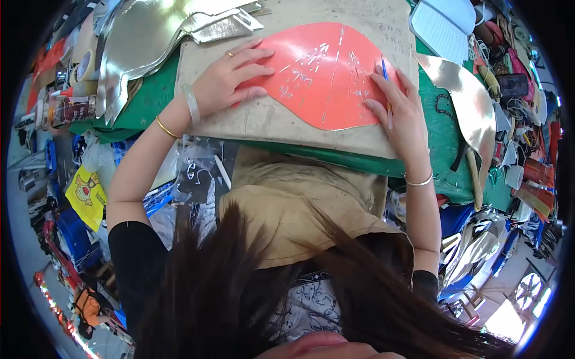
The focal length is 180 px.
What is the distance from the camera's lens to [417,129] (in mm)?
212

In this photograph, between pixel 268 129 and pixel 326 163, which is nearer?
pixel 268 129

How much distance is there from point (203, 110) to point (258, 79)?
9.2 cm

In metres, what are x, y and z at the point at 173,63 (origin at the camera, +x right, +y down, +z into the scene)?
(-0.216, -0.222, 0.242)

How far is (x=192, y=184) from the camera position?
1.038m

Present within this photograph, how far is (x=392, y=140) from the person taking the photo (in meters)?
0.245

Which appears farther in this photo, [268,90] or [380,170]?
[380,170]

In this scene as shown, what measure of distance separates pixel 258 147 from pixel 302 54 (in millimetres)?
218

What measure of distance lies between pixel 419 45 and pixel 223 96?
0.386 metres

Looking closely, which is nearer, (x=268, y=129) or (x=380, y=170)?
(x=268, y=129)

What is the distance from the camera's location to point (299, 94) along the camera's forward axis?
0.249 meters

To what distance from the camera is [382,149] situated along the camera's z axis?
274 mm

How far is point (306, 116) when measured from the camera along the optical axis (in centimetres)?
26.1

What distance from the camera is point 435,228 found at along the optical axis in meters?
0.246

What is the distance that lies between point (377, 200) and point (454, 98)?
308 mm

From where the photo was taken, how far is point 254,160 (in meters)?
0.408

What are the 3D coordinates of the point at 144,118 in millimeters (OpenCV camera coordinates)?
(-296, -128, 276)

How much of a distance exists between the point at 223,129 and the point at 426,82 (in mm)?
399

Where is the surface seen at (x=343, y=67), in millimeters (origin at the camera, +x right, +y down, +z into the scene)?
(84, -172, 232)

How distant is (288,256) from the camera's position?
146 millimetres

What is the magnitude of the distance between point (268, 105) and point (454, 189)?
0.458 meters
